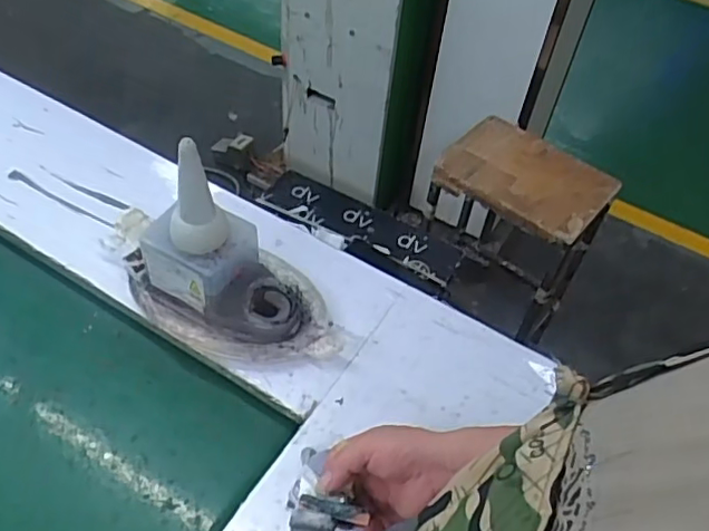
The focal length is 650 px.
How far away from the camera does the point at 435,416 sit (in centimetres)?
81.0

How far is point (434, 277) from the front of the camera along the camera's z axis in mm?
1103

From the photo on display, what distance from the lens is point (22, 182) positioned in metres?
1.021

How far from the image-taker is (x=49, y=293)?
37.73 inches

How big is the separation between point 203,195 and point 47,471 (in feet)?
1.255

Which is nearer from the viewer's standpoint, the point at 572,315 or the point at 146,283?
the point at 146,283

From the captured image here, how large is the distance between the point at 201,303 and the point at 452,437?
39.2cm

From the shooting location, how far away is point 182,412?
0.851 m

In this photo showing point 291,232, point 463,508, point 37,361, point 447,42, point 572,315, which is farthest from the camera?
point 572,315

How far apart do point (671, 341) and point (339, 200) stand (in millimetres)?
1243

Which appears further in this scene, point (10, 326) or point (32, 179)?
point (32, 179)

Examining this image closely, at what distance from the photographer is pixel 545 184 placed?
1.351 m

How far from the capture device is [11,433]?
31.52 inches

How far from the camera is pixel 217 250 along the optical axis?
79.4 centimetres

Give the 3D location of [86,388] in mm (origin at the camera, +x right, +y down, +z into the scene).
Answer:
(-353, 162, 854)

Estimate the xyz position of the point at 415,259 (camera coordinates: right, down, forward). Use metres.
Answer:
(0.105, -0.011, 1.124)

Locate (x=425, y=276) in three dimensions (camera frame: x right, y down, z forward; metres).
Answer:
(0.120, 0.018, 1.102)

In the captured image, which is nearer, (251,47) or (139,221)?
(139,221)

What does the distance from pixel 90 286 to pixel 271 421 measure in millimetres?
328

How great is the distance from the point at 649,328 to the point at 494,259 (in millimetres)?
502

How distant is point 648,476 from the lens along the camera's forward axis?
24.8cm

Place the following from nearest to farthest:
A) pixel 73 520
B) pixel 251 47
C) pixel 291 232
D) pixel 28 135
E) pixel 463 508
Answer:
pixel 463 508
pixel 73 520
pixel 291 232
pixel 28 135
pixel 251 47

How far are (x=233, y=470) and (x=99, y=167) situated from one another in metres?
0.541
